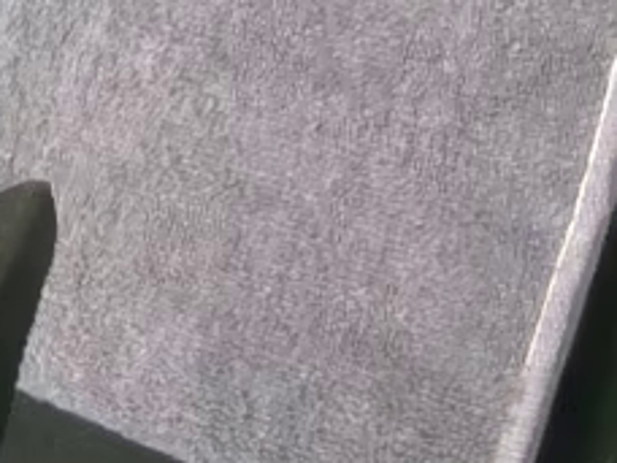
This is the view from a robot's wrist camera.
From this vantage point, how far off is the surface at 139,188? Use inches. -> Approximately 9 in
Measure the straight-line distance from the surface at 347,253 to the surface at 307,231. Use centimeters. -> Approximately 1 cm
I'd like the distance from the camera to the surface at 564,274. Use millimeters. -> Approximately 188 mm
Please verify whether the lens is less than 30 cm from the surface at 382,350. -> Yes
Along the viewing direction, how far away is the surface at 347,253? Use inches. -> Approximately 8 in
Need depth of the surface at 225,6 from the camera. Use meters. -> Approximately 0.22 m
